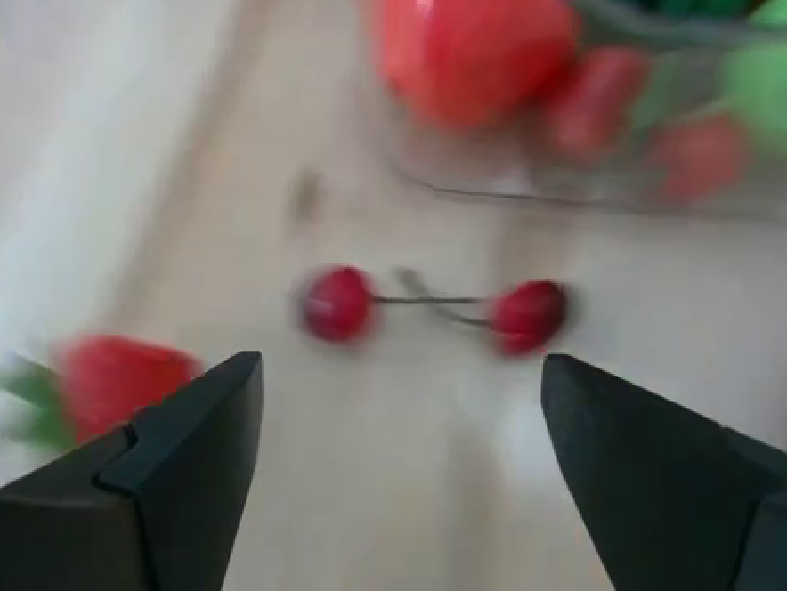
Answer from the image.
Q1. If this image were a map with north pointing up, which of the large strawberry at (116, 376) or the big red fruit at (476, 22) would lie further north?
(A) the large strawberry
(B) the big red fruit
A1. (B) the big red fruit

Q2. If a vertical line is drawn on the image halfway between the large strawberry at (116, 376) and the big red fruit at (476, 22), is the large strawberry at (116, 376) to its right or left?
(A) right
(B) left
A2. (B) left

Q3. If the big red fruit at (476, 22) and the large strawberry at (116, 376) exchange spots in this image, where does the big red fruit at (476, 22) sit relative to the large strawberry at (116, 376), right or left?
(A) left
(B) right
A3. (A) left

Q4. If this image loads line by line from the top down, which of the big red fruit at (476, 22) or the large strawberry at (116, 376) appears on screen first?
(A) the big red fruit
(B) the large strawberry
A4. (A) the big red fruit

